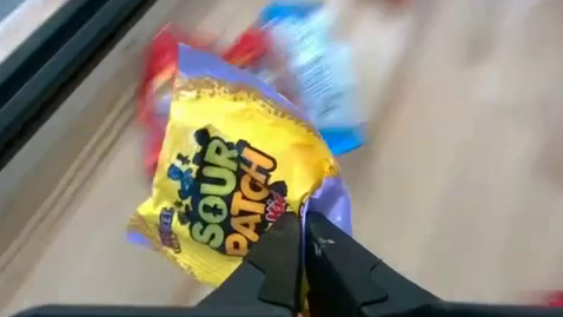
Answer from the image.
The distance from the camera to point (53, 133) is 159 millimeters.
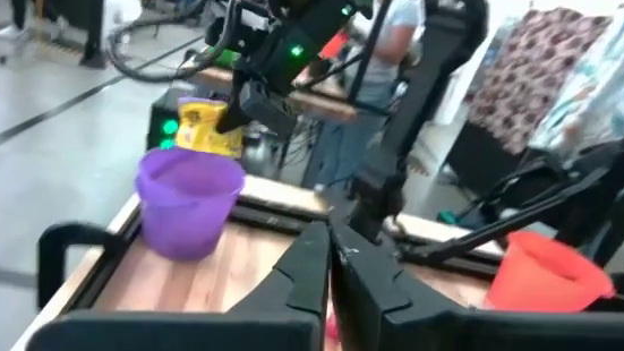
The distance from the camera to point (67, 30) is 3945 millimeters.
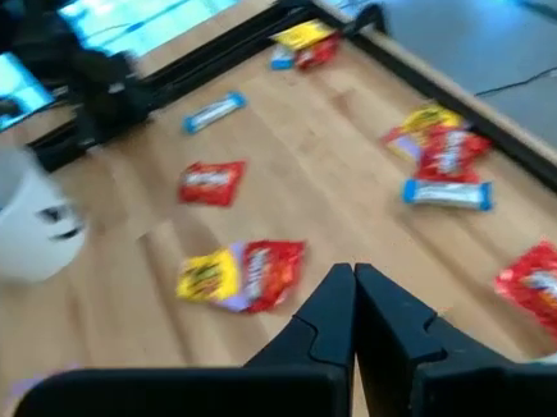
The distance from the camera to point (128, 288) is 500 millimeters.
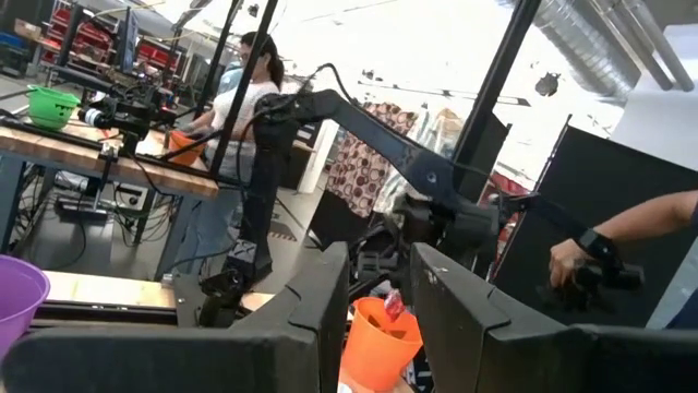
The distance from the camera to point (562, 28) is 3404 millimeters.
